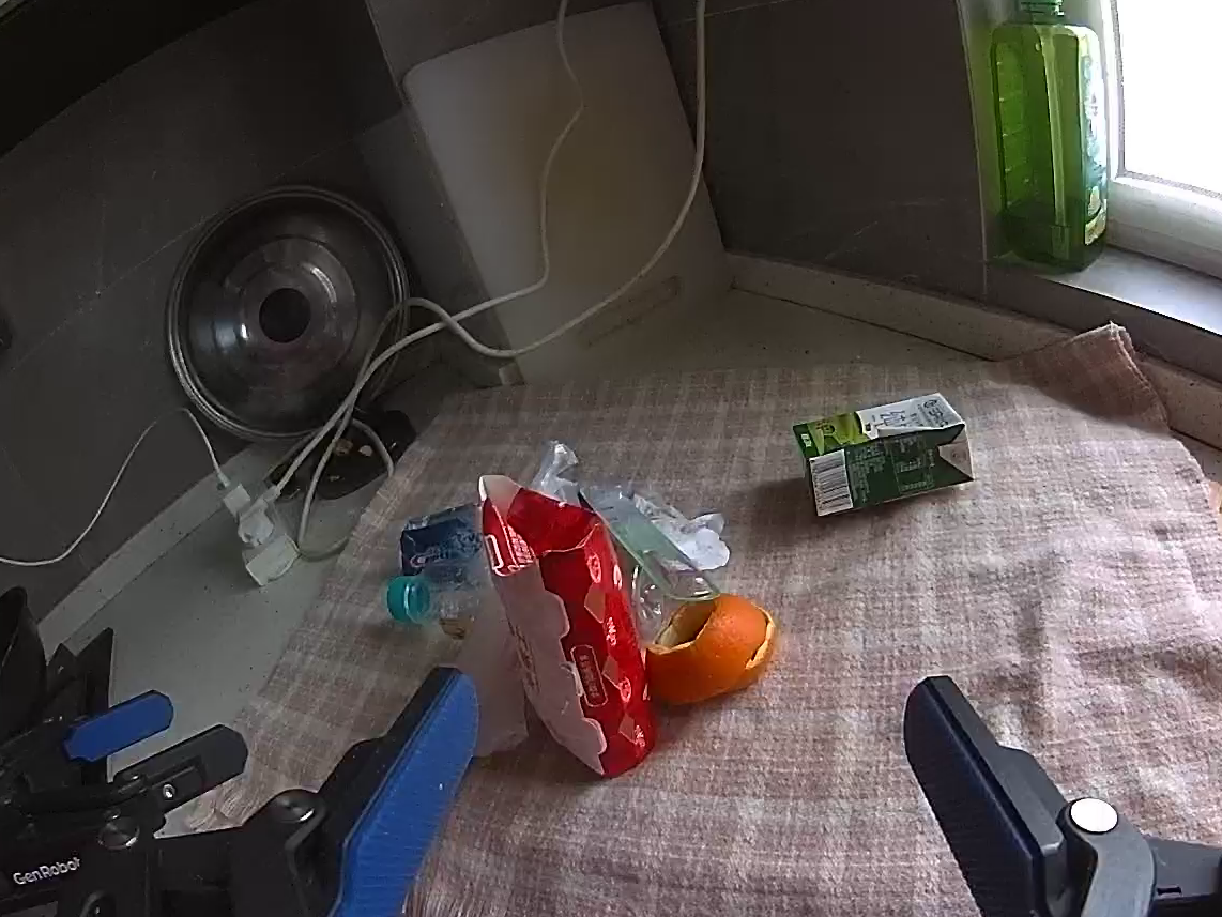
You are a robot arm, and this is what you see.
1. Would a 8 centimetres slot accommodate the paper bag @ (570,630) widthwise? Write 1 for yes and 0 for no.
1
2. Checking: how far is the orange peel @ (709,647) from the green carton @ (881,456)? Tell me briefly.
Around 17.4 centimetres.
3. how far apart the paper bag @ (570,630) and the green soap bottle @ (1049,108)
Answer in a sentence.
I'd say 51.1 centimetres.
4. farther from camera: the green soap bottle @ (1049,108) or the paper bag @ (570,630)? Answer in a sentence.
The more distant is the green soap bottle.
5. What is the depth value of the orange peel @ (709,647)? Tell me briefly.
30.1 centimetres, roughly.
